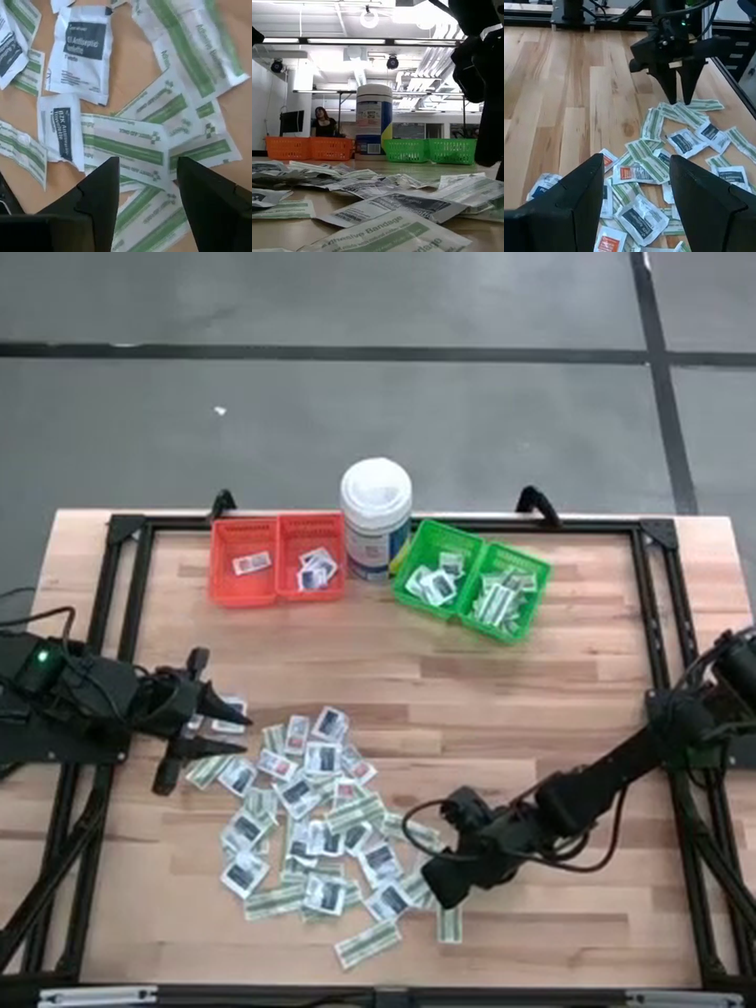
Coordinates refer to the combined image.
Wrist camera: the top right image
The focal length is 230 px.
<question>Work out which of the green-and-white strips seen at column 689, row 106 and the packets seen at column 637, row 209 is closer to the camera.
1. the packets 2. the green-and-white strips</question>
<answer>1</answer>
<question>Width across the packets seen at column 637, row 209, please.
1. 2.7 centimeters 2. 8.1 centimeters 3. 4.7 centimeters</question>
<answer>3</answer>
